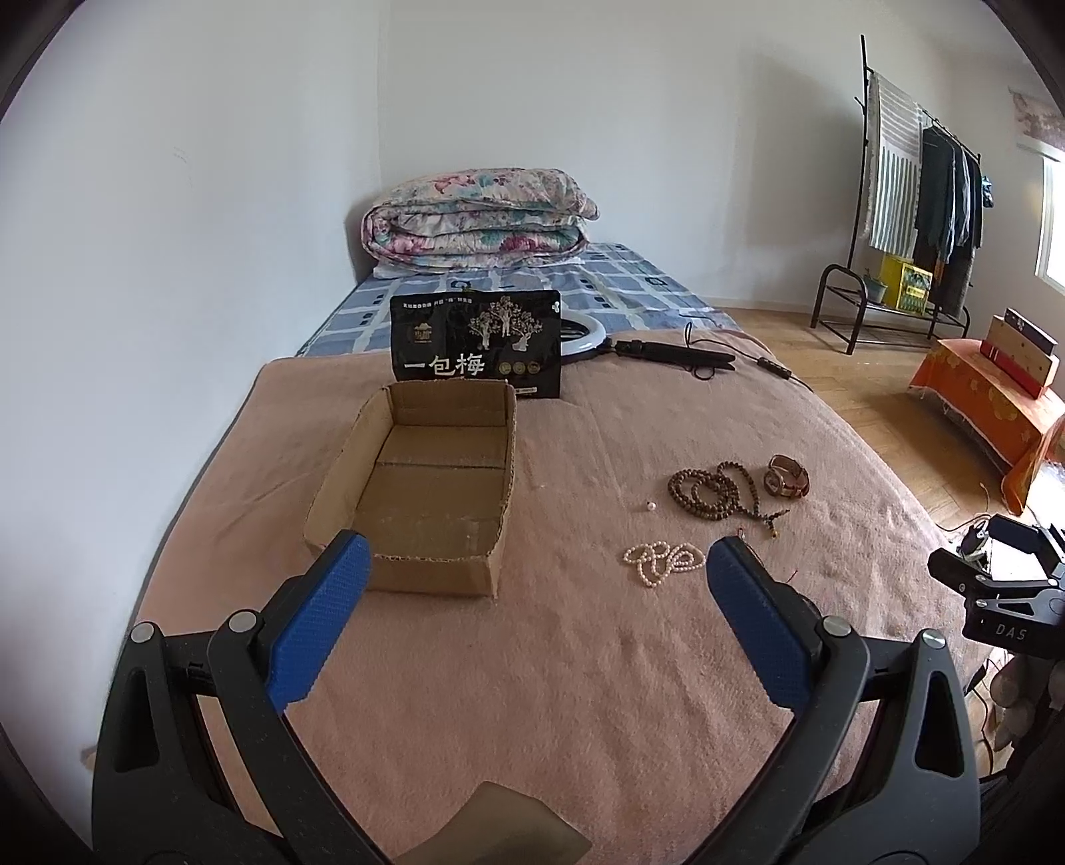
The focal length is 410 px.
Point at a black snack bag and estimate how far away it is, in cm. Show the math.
Pixel: (476, 346)
Edge pixels: (390, 341), (561, 344)
Size in pixels = √((561 − 390)² + (344 − 341)²) = 171 px
Actual size ≈ 23.7 cm
Distance from the camera = focal length × actual size / size in pixels = 410 × 23.7 / 171 = 56.8 cm
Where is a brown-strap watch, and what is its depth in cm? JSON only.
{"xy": [787, 476], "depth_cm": 43.4}
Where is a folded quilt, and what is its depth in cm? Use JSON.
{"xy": [476, 220], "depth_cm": 116.5}
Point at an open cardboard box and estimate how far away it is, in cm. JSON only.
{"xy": [426, 493], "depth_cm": 42.1}
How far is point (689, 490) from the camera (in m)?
0.425
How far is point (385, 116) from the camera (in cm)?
126.1
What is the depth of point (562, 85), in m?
1.286
